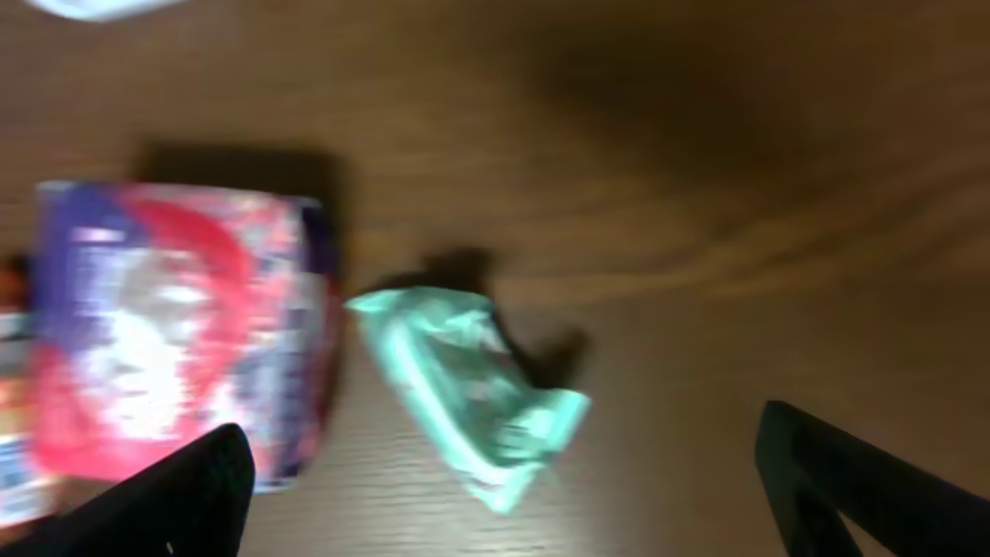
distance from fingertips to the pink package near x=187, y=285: 0.169 meters
